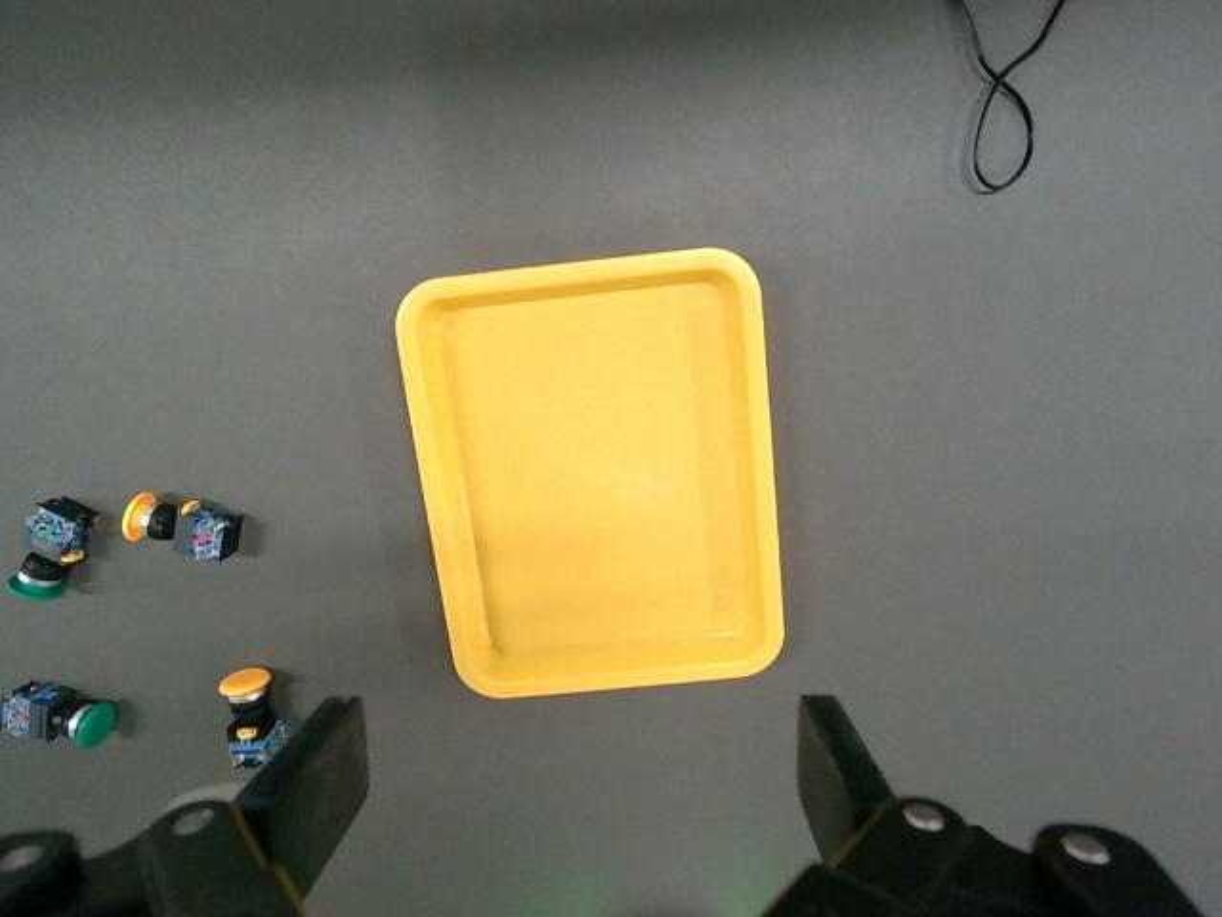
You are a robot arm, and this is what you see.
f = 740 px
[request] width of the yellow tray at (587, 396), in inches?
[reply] ~10.4 inches
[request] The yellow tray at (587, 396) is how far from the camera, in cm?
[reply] ~57.2 centimeters
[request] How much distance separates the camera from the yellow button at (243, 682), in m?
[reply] ~0.614 meters
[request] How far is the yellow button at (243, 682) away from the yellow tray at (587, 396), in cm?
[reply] ~37.6 centimeters
